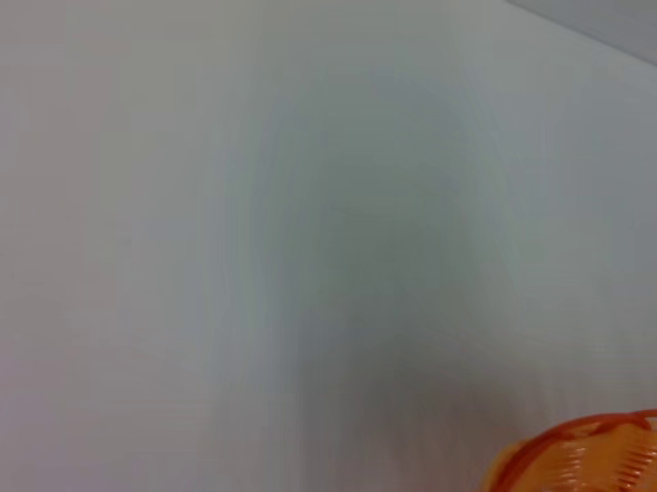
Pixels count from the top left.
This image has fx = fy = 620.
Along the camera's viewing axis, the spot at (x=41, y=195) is 20 centimeters out.
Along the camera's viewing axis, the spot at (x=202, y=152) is 23 centimeters out.
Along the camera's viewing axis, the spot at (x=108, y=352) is 19 centimeters out.
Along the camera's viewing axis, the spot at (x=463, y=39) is 33 centimeters out.
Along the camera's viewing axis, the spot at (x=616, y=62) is 41 centimeters out.
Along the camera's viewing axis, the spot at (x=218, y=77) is 24 centimeters out.
